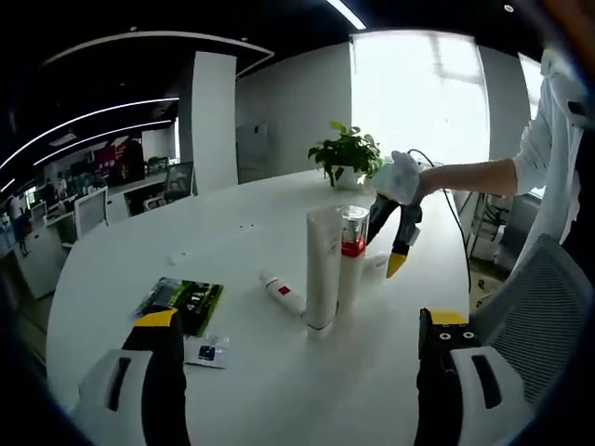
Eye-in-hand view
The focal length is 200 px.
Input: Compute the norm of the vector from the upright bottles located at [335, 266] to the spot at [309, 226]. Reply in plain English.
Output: Taking depth into account, the upright bottles located at [335, 266] and the spot at [309, 226] are 6.5 cm apart.
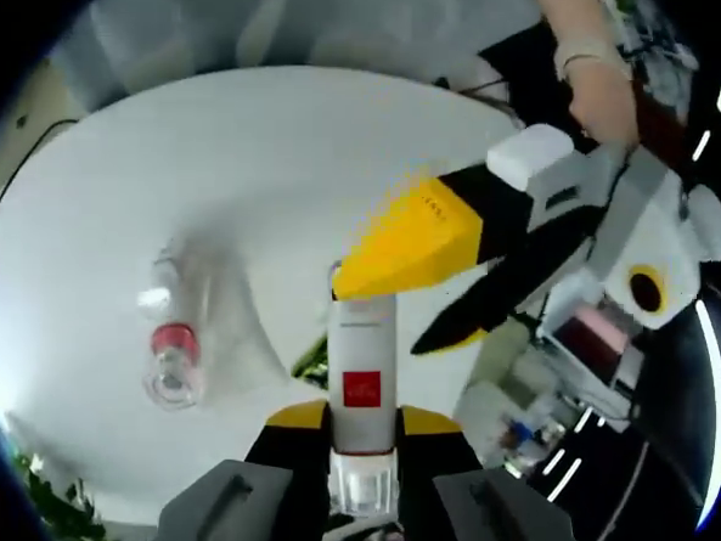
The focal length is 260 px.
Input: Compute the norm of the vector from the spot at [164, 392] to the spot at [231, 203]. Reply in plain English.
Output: Taking depth into account, the spot at [164, 392] and the spot at [231, 203] are 19.8 cm apart.
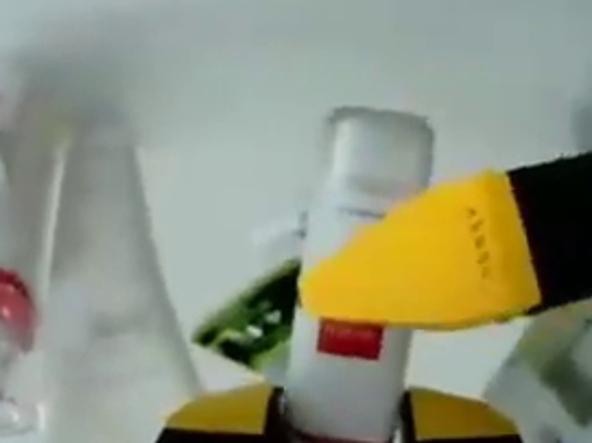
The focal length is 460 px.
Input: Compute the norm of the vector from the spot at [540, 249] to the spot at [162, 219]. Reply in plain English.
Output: Taking depth into account, the spot at [540, 249] and the spot at [162, 219] are 26.5 cm apart.
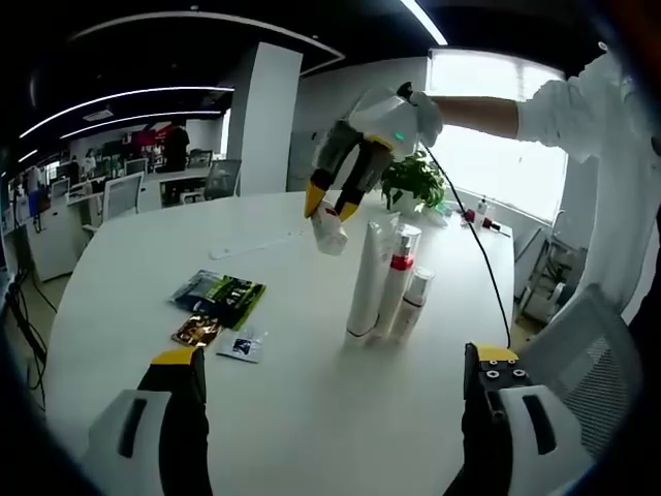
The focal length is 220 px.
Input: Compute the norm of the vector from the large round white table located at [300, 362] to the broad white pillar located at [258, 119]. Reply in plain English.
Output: Taking depth into account, the large round white table located at [300, 362] and the broad white pillar located at [258, 119] are 299.4 cm apart.
